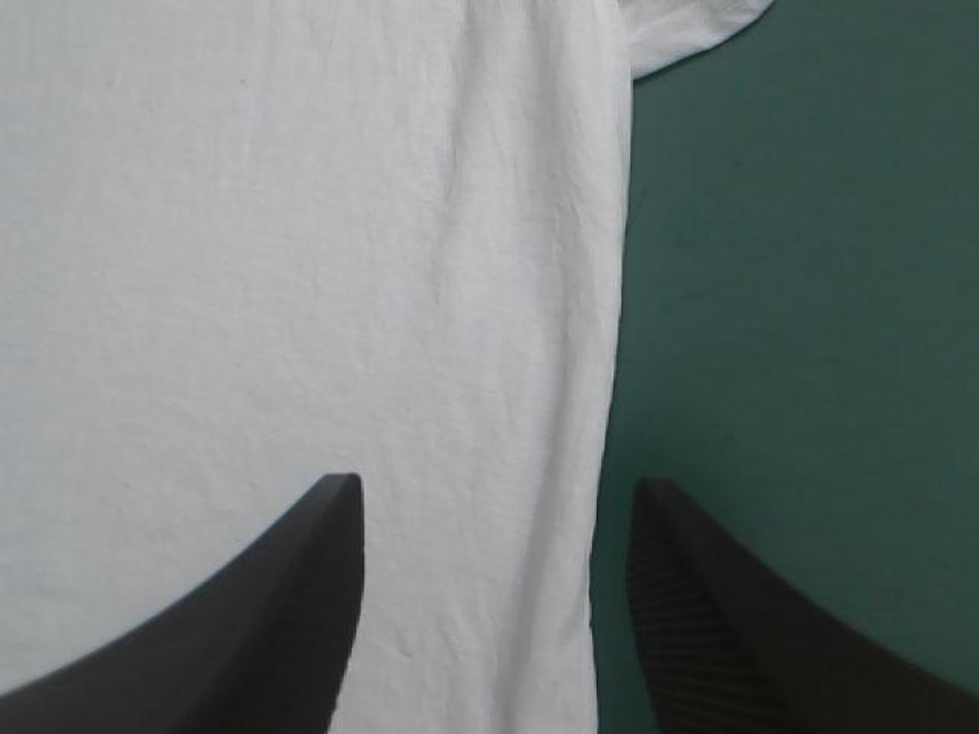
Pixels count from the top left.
distance left right from fingers to the T-shirt @ (x=311, y=236)? Use inches. Digits only. Use signs: + is right.
Answer: -3.0
how far to strafe and how far to raise or lower to aim at the sleeve @ (x=667, y=31)
Use inches. Digits only. Positive means right and up.
Answer: [+2.8, +3.1]
how far forward along the approach axis is the T-shirt @ (x=311, y=236) relative to the finger tips
Use inches. Digits only.
Answer: 8.3
remaining gripper advance to the sleeve @ (x=667, y=31)? Use inches. Digits only.
Answer: 9.1
